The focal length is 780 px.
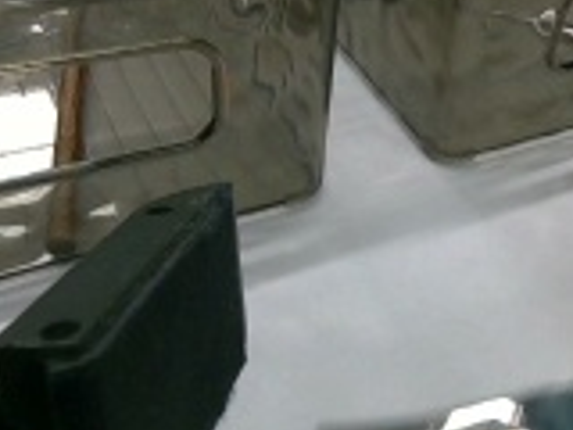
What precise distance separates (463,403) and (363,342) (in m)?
0.030

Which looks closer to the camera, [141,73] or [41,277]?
[41,277]

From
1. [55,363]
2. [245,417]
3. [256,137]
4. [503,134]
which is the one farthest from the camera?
[503,134]

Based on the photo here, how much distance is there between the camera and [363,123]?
0.868ft

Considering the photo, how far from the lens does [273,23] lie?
0.618 feet

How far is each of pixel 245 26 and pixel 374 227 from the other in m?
0.073

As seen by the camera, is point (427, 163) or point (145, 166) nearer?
point (145, 166)

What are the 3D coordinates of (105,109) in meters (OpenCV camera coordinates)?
(-0.055, -0.034, 0.263)

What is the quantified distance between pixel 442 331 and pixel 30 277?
104 millimetres

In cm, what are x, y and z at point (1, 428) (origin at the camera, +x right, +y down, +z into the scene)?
(-2.2, 1.7, 7.1)

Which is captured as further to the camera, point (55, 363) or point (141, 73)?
point (141, 73)

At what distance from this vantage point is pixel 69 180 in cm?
19.7

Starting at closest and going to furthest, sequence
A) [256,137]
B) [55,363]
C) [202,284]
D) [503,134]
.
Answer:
[55,363], [202,284], [256,137], [503,134]

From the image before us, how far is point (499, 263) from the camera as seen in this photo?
0.219 m

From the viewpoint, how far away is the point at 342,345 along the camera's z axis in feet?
0.652

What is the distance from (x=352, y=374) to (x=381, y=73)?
11.5 cm

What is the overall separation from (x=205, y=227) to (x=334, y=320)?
12.0cm

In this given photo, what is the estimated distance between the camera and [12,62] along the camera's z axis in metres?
0.171

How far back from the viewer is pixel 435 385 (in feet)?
0.623

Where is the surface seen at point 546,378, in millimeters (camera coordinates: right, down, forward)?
(65, 42, 191)

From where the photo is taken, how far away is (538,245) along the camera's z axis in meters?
0.224

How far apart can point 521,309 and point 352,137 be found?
0.085 meters

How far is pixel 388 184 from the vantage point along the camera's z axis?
0.243 meters
